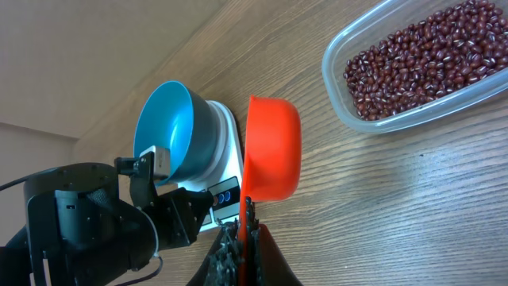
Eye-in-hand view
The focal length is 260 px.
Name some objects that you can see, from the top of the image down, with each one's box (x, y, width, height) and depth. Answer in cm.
- clear plastic container: [322, 0, 186, 133], 24.8 cm
- blue bowl: [133, 81, 84, 103], 46.9 cm
- white kitchen scale: [178, 101, 65, 131], 40.4 cm

